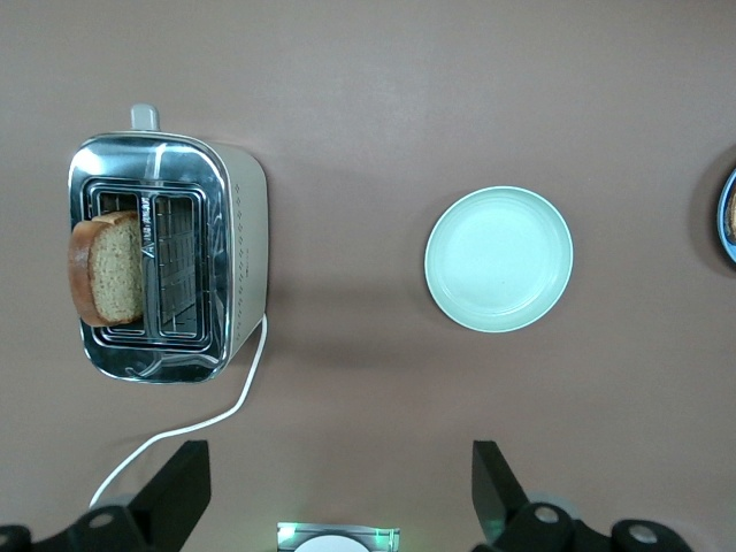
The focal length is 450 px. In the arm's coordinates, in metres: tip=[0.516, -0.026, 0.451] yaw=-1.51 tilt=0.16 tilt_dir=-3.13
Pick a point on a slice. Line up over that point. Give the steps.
Slice: pixel (106, 278)
Going straight down, the gripper lands at: (366, 244)
Gap right in the image ~ -0.234 m
Gap up in the image ~ 0.008 m (measured parallel to the ground, though from here the point appears below the landing spot)
Image right, in the arm's axes = (cos(yaw), sin(yaw)) = (cos(-1.51), sin(-1.51)) = (0.061, -0.998)
Image up, in the arm's axes = (-sin(yaw), cos(yaw)) = (0.998, 0.061)
Move = gap right * image right + gap up * image up = -0.234 * (0.061, -0.998) + 0.008 * (0.998, 0.061) = (-0.006, 0.234) m
New position = tip + move = (0.516, -0.026) + (-0.006, 0.234) = (0.510, 0.208) m
Length of the move = sqrt((-0.006)**2 + 0.234**2) = 0.234 m
Lined up before moving (within 0.02 m)? 0.234 >= 0.02, so no
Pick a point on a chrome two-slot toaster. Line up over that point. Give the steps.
Chrome two-slot toaster: pixel (196, 192)
Going straight down, the gripper lands at: (366, 244)
Gap right in the image ~ -0.153 m
Gap up in the image ~ 0.082 m
Image right, in the arm's axes = (cos(yaw), sin(yaw)) = (cos(-1.51), sin(-1.51)) = (0.061, -0.998)
Image up, in the arm's axes = (-sin(yaw), cos(yaw)) = (0.998, 0.061)
Move = gap right * image right + gap up * image up = -0.153 * (0.061, -0.998) + 0.082 * (0.998, 0.061) = (0.073, 0.158) m
New position = tip + move = (0.516, -0.026) + (0.073, 0.158) = (0.589, 0.132) m
Length of the move = sqrt(0.073**2 + 0.158**2) = 0.174 m
Lined up before moving (within 0.02 m)? 0.174 >= 0.02, so no
